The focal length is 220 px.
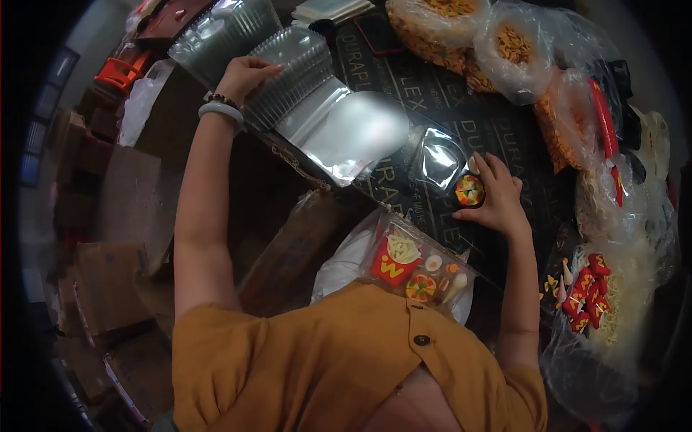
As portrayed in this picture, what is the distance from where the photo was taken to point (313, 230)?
47.8 cm

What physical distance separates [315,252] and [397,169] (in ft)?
1.003

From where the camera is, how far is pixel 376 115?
0.397m

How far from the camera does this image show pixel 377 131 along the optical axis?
0.395 metres

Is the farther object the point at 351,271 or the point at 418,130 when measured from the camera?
the point at 351,271

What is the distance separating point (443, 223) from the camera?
0.380 metres

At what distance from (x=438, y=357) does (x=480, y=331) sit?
52.2 centimetres

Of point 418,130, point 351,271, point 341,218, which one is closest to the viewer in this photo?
point 418,130

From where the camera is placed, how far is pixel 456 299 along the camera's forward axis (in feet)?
1.254

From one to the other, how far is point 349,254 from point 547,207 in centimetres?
48.0

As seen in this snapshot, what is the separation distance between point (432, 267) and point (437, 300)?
68mm

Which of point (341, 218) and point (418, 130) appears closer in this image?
point (418, 130)

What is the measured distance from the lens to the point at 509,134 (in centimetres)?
38.4

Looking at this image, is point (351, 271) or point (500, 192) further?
point (351, 271)

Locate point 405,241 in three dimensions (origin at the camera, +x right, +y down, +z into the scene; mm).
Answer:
(86, 46, 391)

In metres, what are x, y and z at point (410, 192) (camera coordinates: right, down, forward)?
(0.096, -0.041, 0.388)

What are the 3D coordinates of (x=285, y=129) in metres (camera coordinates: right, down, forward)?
(-0.145, -0.174, 0.405)

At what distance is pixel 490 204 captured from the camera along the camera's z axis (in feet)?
1.054

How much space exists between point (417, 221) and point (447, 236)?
6.4 centimetres

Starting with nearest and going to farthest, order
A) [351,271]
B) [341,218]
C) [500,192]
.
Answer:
[500,192], [351,271], [341,218]

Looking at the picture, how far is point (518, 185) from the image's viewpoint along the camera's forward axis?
31.4 centimetres

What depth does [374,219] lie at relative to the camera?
49.1 centimetres

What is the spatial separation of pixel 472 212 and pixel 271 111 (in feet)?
1.339
